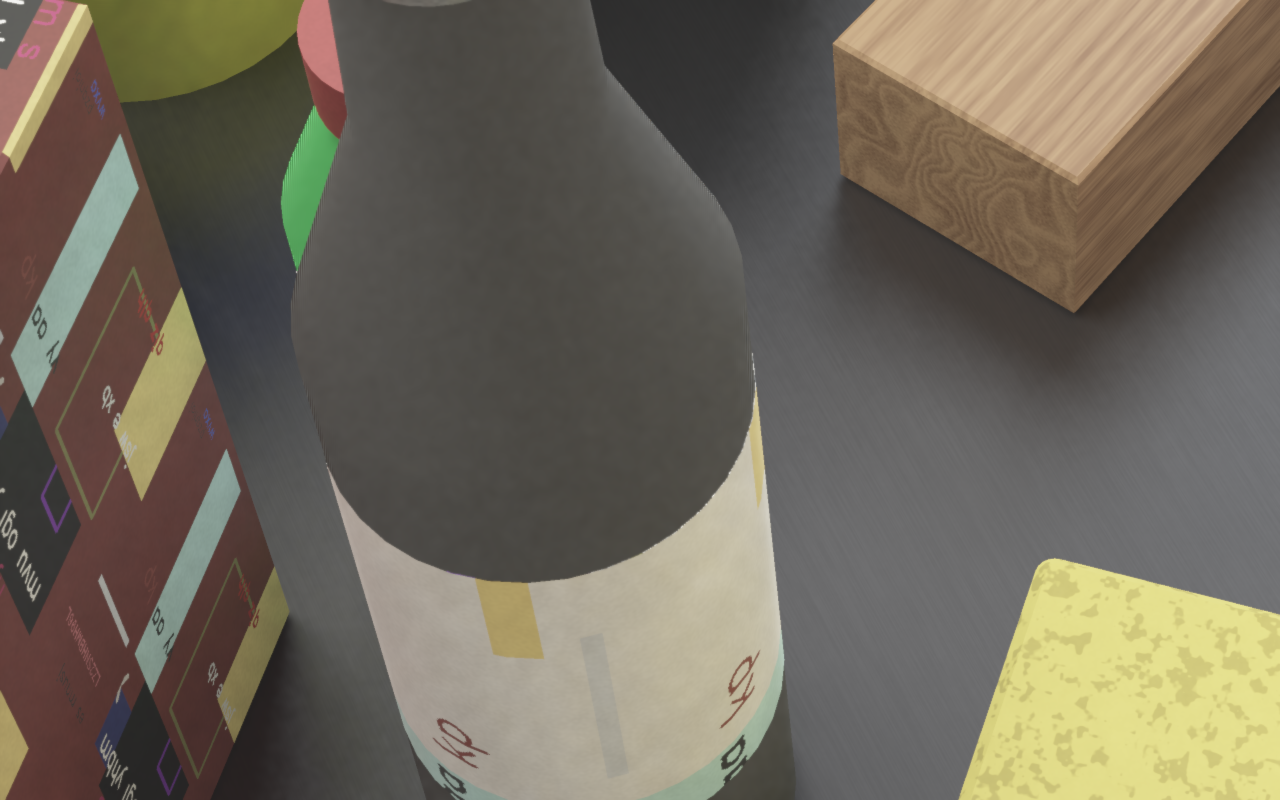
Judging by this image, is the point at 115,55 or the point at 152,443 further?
the point at 115,55

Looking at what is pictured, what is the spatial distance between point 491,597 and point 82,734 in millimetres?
84

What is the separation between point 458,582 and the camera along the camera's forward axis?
1.510ft

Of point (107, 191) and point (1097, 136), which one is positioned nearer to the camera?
point (107, 191)

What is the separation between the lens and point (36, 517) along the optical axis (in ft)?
1.573

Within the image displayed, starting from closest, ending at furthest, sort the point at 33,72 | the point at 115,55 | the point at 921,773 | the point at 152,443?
1. the point at 33,72
2. the point at 152,443
3. the point at 921,773
4. the point at 115,55

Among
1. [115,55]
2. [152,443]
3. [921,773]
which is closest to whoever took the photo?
[152,443]

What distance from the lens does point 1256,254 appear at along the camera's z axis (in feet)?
2.024

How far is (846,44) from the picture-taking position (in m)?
0.602

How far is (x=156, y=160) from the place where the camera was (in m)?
0.650

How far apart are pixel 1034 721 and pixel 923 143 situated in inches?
4.91

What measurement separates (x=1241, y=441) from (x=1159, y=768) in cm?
9.5

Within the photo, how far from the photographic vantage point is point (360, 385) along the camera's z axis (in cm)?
43.8

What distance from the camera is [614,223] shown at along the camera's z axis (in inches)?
16.64

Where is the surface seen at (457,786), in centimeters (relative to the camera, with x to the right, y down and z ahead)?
(-2.7, 5.8, 51.9)

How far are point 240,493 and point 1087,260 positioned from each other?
15.5 centimetres

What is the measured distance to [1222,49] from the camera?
23.73 inches

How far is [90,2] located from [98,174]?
0.167 metres

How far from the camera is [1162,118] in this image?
597mm

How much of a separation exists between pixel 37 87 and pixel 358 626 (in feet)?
0.531

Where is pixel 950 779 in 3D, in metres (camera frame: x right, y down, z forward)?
(0.051, 0.062, 0.564)

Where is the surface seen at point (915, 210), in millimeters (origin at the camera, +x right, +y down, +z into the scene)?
(50, -34, 625)
